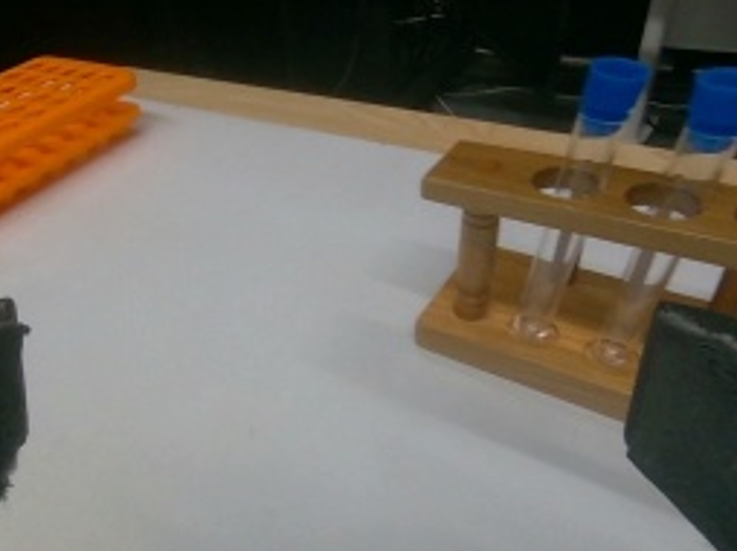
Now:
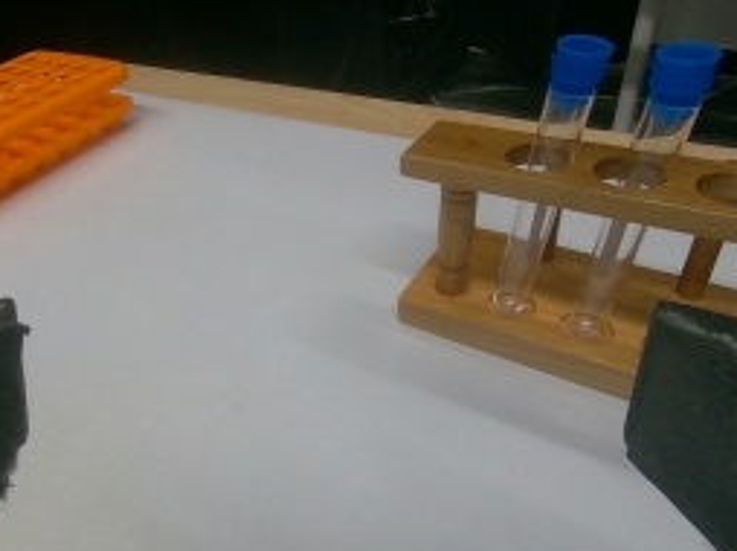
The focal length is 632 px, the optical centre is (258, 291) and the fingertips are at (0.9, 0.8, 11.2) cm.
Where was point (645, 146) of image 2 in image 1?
[681, 172]
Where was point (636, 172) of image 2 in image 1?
[671, 200]
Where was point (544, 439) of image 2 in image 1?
[567, 472]
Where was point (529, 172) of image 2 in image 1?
[556, 198]
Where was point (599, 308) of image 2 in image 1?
[626, 336]
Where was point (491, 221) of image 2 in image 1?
[514, 243]
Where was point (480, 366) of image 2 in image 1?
[500, 394]
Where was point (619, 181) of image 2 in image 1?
[651, 208]
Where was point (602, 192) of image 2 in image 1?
[633, 222]
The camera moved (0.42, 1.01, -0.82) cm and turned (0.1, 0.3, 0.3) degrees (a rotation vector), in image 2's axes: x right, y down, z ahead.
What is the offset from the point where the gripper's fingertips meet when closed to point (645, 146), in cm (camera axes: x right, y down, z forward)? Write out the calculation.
In image 1: (681, 172)
Lens distortion: small
Corrected for the turn = (681, 172) rotated by (-0.1, -0.3, -0.3) degrees = (675, 171)
Parallax in x = 675 - 645 = 30 px
Pixels from centre = 675 - 258 = 417 px
Depth = (focal length * move right - pixels from centre * move ahead) / parallax = (632 * 0.42 - 417 * (-0.82)) / 30 = (265.44 - (-341.94)) / 30 = 607.38 / 30 = 20.2 cm
Right of the camera = (x - centre x) * depth / focal length = (645 - 258) * 20.2 / 632 = 12.4 cm
Down from the camera = (y - centre y) * depth / focal length = (146 - 291) * 20.2 / 632 = -4.6 cm
From the fingertips = (right, down, depth) - fingertips = (12.4, -4.6, 20.2) - (0.9, 0.8, 11.2) = (11.5, -5.4, 9.0) cm
Would the fingertips close on that exact spot? no
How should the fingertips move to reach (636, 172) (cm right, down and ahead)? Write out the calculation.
In image 1: (671, 200)
Lens distortion: small
Corrected for the turn = (671, 200) rotated by (-0.1, -0.3, -0.3) degrees = (666, 199)
Parallax in x = 666 - 636 = 30 px
Pixels from centre = 666 - 258 = 408 px
Depth = (focal length * move right - pixels from centre * move ahead) / parallax = (632 * 0.42 - 408 * (-0.82)) / 30 = (265.44 - (-334.56)) / 30 = 600 / 30 = 20.0 cm
Right of the camera = (x - centre x) * depth / focal length = (636 - 258) * 20.0 / 632 = 12.0 cm
Down from the camera = (y - centre y) * depth / focal length = (172 - 291) * 20.0 / 632 = -3.8 cm
From the fingertips = (right, down, depth) - fingertips = (12.0, -3.8, 20.0) - (0.9, 0.8, 11.2) = (11.1, -4.6, 8.8) cm
Would the fingertips close on that exact spot? no
